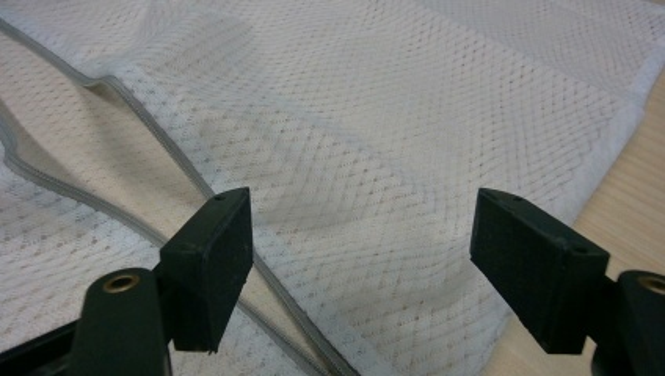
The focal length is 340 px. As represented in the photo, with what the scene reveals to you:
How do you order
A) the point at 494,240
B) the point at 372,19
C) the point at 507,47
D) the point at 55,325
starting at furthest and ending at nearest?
the point at 372,19 → the point at 507,47 → the point at 55,325 → the point at 494,240

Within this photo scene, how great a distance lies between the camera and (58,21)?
221 millimetres

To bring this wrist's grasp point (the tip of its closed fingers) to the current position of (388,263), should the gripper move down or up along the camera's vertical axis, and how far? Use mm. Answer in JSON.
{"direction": "down", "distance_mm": 26}

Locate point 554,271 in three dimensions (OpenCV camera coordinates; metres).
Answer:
(0.045, 0.017, 0.069)

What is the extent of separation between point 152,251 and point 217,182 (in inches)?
1.51

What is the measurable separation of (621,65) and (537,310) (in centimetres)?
27.4

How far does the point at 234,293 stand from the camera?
0.268ft

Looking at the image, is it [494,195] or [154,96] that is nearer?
[494,195]

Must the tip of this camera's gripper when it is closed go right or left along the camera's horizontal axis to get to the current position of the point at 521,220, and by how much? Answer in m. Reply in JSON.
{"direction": "right", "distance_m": 0.035}

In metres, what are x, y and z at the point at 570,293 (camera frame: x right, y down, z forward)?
(0.048, 0.021, 0.068)

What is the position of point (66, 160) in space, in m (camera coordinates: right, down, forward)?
(-0.128, -0.013, 0.163)

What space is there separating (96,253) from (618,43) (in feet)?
1.240

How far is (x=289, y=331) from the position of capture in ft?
0.424

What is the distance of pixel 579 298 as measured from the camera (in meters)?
0.068

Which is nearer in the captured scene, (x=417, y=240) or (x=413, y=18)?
(x=417, y=240)

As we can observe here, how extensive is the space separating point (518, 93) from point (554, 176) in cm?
6.6

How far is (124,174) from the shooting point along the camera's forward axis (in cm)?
16.1

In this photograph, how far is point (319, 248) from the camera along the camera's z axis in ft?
0.488

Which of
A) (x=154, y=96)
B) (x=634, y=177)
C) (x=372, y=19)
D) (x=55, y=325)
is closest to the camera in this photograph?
(x=55, y=325)

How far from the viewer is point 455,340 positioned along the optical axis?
128mm

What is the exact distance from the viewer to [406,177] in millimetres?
171

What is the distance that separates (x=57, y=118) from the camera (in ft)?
0.584

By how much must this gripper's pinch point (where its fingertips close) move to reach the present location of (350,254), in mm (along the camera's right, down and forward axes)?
(-1, 22, 34)

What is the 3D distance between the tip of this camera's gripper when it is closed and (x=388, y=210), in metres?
0.052

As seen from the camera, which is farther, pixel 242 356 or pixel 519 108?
pixel 519 108

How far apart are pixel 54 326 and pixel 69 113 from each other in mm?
117
